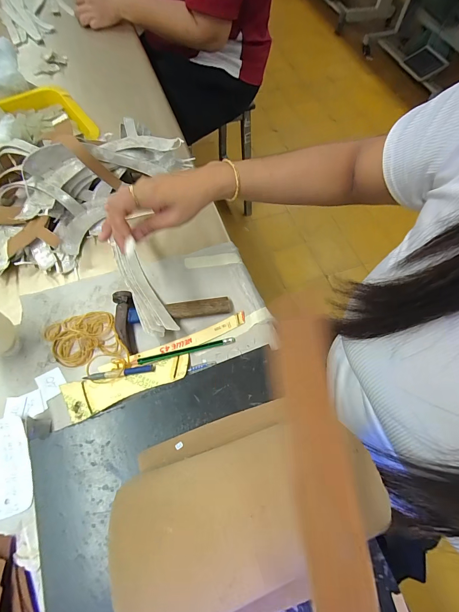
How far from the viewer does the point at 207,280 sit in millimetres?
464

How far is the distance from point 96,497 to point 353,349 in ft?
0.94

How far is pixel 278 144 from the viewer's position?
1775 millimetres

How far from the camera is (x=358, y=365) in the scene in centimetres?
25.8

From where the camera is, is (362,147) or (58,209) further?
(58,209)

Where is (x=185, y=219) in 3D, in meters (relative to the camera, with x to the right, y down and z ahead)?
(-0.052, -0.102, 0.353)

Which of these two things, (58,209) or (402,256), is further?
(58,209)

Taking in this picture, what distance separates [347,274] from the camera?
4.420 feet

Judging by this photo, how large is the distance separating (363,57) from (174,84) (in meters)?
1.99

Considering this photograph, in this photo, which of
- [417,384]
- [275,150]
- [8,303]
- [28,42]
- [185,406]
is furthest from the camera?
[275,150]

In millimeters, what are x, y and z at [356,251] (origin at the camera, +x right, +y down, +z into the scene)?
(585, -253, 1380)

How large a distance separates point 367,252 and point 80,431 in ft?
4.49

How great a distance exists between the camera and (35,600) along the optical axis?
0.29 metres

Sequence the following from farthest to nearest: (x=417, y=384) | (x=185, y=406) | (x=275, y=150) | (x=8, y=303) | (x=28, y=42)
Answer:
(x=275, y=150)
(x=28, y=42)
(x=8, y=303)
(x=185, y=406)
(x=417, y=384)

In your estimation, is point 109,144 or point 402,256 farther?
point 109,144

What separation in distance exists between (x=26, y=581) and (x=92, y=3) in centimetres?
109.3

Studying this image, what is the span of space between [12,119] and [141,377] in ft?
1.59

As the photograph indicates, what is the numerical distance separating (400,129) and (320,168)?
4.35 inches

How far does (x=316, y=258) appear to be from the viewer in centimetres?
139.7

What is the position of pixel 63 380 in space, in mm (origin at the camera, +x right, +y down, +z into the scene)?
(-214, 96, 388)

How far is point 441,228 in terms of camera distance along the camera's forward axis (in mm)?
205

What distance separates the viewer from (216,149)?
5.771 feet

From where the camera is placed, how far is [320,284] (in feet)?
4.32
